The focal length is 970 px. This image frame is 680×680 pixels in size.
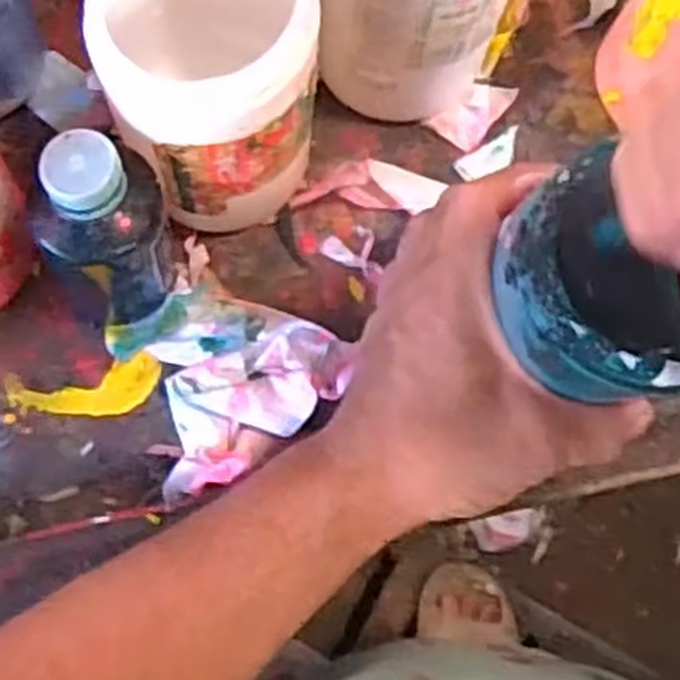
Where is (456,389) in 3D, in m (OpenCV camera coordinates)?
(0.045, 0.018, 0.395)

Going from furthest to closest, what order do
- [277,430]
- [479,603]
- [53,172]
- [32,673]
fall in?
[479,603] > [277,430] > [53,172] > [32,673]

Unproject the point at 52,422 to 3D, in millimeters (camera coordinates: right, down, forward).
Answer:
(-146, 42, 489)

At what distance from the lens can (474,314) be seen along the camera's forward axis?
1.309 ft

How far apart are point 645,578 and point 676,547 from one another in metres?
0.061

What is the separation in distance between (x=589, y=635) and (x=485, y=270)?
1.130m

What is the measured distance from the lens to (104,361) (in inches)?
19.44

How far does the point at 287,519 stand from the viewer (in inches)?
15.07

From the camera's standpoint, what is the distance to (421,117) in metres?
0.534

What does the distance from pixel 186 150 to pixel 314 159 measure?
0.471 ft

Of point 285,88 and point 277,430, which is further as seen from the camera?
point 277,430

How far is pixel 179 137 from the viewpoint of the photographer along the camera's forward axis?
38.2 centimetres

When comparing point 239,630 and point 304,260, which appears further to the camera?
point 304,260

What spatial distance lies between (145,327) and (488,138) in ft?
0.702

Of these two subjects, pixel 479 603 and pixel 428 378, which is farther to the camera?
pixel 479 603

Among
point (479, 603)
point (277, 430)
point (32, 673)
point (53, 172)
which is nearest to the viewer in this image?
point (32, 673)

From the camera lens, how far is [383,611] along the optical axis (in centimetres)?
139.4

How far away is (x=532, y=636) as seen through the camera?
142.9 cm

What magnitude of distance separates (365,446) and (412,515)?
0.033 metres

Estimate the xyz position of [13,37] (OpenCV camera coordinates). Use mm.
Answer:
(-167, -154, 468)

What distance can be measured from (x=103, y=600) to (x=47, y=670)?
1.25 inches

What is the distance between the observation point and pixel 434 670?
16.39 inches

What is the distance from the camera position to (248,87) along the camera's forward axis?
1.192 feet
